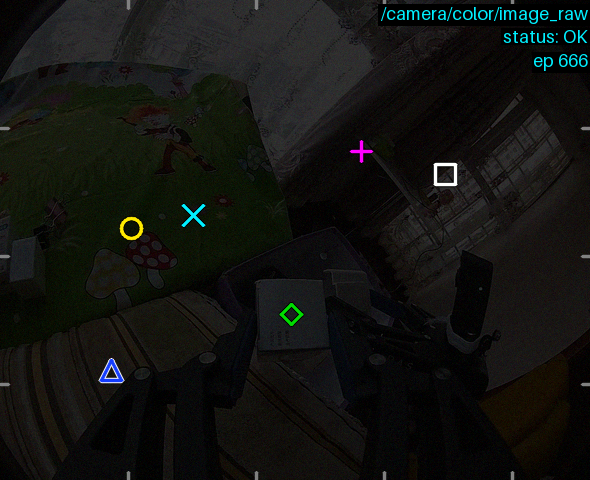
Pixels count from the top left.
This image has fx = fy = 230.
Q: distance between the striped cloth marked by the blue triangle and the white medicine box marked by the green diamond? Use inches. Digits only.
5
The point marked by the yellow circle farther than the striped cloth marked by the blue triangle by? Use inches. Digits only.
5
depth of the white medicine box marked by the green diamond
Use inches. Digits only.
5
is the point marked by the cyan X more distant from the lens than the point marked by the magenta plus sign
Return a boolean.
False
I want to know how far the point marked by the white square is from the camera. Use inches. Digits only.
55
